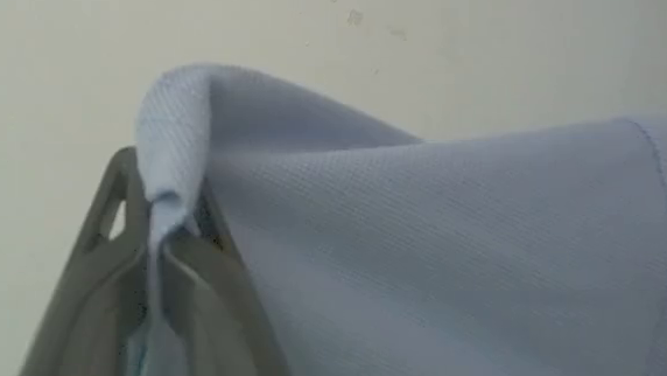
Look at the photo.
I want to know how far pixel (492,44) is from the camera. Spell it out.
Six hundred fifty-two millimetres.
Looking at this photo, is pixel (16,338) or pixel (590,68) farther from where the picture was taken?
Pixel (590,68).
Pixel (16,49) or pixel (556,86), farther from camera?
Pixel (556,86).
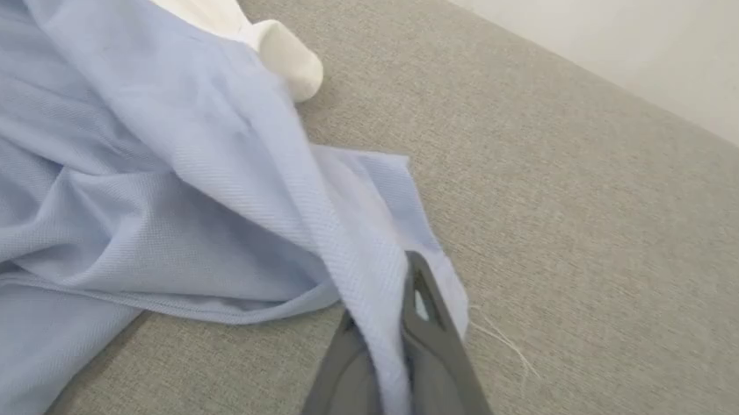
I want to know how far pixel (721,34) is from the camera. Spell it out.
Four hundred thirty-three millimetres.
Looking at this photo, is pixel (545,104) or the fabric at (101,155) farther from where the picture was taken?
Pixel (545,104).
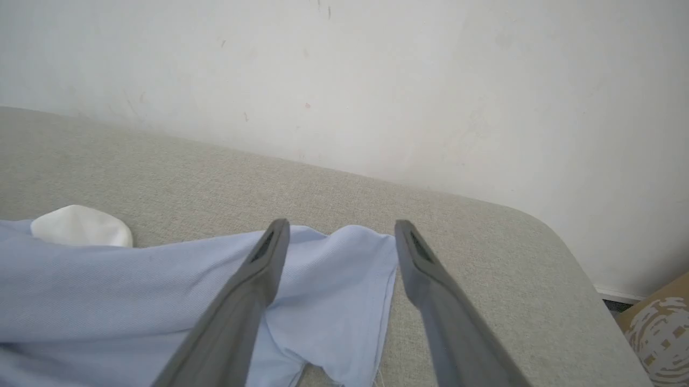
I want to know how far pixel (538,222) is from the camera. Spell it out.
Four hundred twenty-one millimetres.
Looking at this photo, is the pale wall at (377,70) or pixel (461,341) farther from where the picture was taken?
The pale wall at (377,70).
